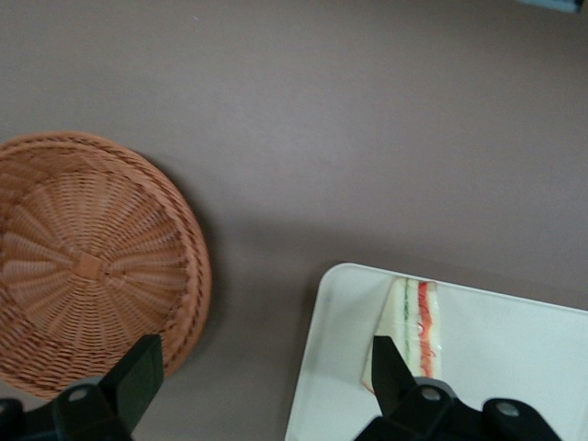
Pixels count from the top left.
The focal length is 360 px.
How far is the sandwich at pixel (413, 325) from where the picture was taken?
The sandwich at pixel (413, 325) sits about 37.6 centimetres away.
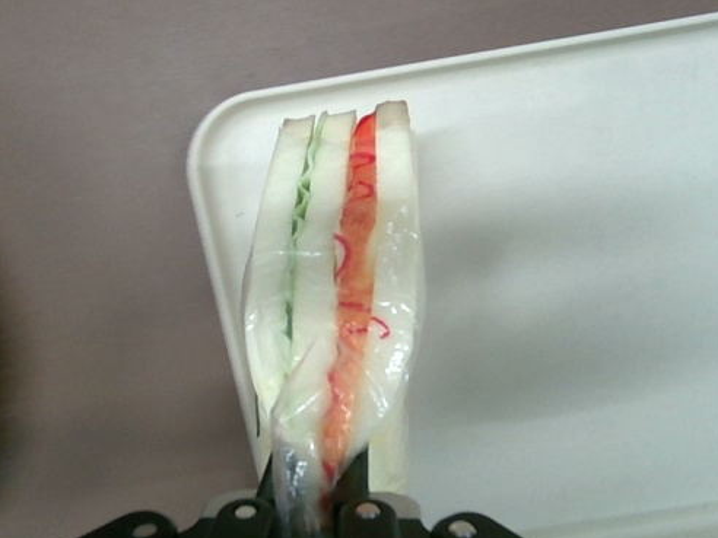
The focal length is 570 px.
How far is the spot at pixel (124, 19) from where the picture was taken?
The spot at pixel (124, 19) sits about 25.4 centimetres away.
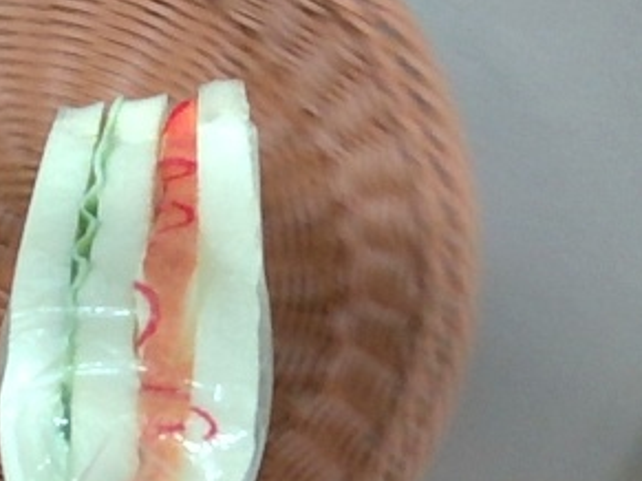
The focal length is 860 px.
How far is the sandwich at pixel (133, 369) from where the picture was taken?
The sandwich at pixel (133, 369) sits about 16.0 centimetres away.
